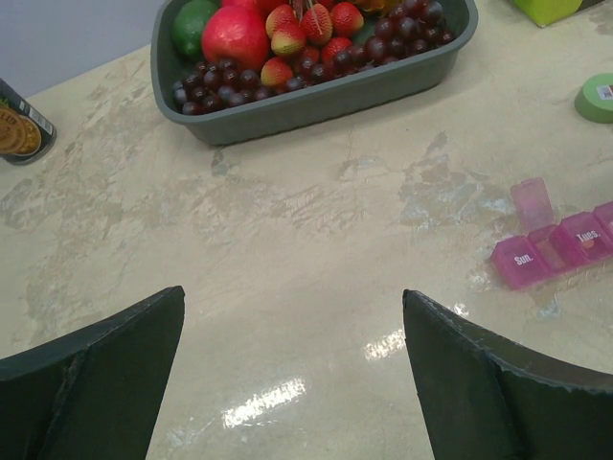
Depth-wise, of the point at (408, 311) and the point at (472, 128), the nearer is the point at (408, 311).
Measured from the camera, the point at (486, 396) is 7.6 cm away.
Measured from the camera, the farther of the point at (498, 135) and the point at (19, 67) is the point at (19, 67).
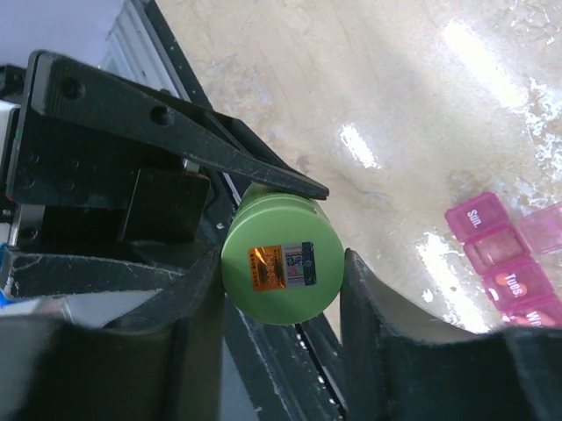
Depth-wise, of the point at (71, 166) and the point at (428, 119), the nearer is the point at (71, 166).
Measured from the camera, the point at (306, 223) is 12.9 cm away.
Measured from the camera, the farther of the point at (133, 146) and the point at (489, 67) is the point at (489, 67).
